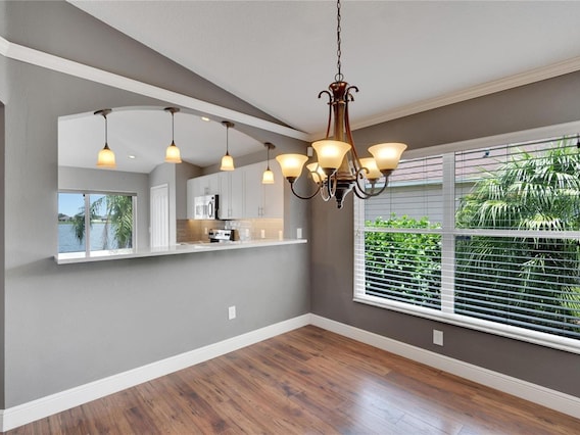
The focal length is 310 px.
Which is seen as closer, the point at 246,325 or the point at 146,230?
the point at 246,325

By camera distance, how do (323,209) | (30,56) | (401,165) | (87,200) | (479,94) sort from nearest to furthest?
(30,56) → (479,94) → (401,165) → (323,209) → (87,200)

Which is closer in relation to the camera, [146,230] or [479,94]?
[479,94]

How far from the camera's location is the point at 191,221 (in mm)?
6242

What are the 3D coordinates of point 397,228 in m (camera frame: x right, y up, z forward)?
(1.14, -0.11, 3.23)

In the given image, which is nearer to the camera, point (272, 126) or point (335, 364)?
point (335, 364)

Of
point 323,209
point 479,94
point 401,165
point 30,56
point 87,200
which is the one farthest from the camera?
point 87,200

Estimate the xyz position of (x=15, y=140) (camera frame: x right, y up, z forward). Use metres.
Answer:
(-1.83, 0.51, 2.03)

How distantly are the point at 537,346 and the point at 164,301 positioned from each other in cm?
306

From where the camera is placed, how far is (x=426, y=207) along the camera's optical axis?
300cm

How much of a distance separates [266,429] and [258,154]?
3651mm

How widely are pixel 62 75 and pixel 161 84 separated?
717mm

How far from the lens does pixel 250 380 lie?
2.66 meters

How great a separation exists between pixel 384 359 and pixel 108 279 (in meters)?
2.62

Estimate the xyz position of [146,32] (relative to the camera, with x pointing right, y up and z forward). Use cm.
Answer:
(-114, 147, 243)

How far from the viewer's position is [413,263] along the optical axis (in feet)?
10.3

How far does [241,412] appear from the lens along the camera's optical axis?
2.24 metres

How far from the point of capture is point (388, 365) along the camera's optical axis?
292cm

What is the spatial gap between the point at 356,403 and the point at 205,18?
3.07 m

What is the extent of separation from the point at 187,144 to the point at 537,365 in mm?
4975

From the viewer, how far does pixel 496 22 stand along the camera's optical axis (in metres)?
1.92

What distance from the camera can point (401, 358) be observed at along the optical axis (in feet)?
9.97

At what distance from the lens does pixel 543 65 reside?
88.0 inches
